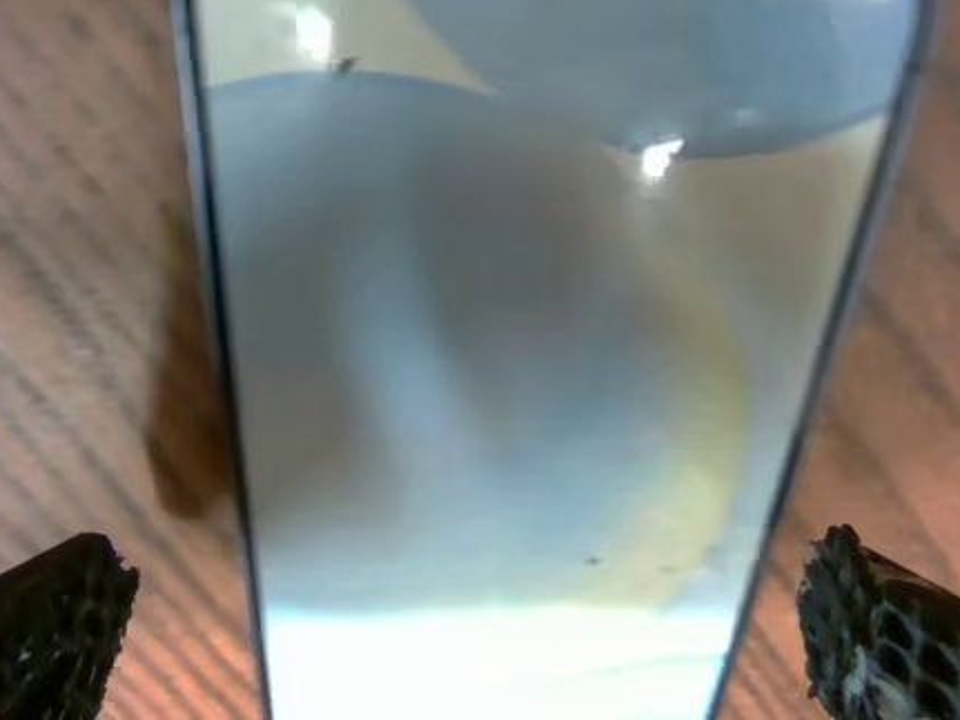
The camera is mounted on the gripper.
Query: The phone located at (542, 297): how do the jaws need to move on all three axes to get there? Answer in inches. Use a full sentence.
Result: The gripper-frame move from the fingertips to the phone located at (542, 297) is 0.3 inches right, 1.5 inches up and 0.2 inches forward.
